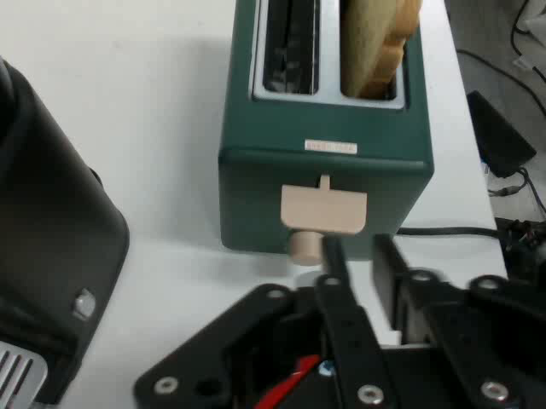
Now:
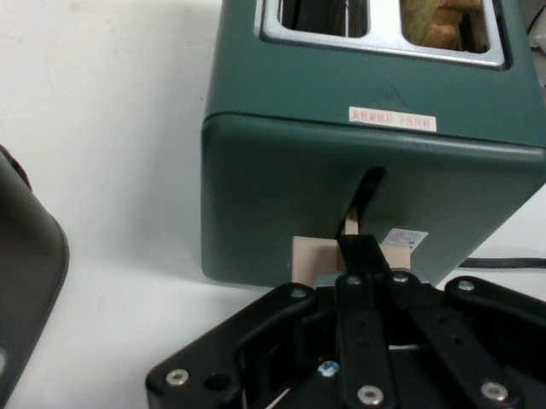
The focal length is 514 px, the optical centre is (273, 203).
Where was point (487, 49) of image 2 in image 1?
[394, 97]
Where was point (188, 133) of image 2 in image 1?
[209, 141]
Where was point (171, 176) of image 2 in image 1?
[197, 175]
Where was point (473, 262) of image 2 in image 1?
[419, 231]
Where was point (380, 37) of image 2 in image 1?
[326, 93]
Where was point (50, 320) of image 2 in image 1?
[120, 279]
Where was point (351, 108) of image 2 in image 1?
[306, 141]
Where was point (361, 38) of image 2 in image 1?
[313, 95]
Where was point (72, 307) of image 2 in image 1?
[133, 269]
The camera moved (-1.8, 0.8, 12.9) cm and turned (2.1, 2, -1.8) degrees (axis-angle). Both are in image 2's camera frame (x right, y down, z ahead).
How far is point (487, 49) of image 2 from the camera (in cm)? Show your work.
In image 1: (394, 97)
Lens distortion: small
With the camera's turn undone = (394, 97) rotated by (-2.1, -2, 1.8) degrees = (377, 121)
Parallax in x = 377 − 487 = -110 px
Pixels from centre = 377 − 273 = 104 px
Depth = (focal length × move right − pixels from centre × move ahead) / parallax = (514 × (-1.8) − 104 × 12.9) / (-110) = (-925.2 − 1341.6) / (-110) = -2266.8 / (-110) = 20.6 cm
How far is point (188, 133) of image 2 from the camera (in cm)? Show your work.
In image 1: (209, 141)
Lens distortion: small
With the camera's turn undone = (209, 141) rotated by (-2.1, -2, 1.8) degrees = (193, 158)
Parallax in y = 158 − 133 = 25 px
Pixels from centre = 158 − 203 = -45 px
Depth = (focal length × move down − pixels from centre × move ahead) / parallax = (514 × 0.8 − (-45) × 12.9) / 25 = (411.2 − (-580.5)) / 25 = 991.7 / 25 = 39.7 cm
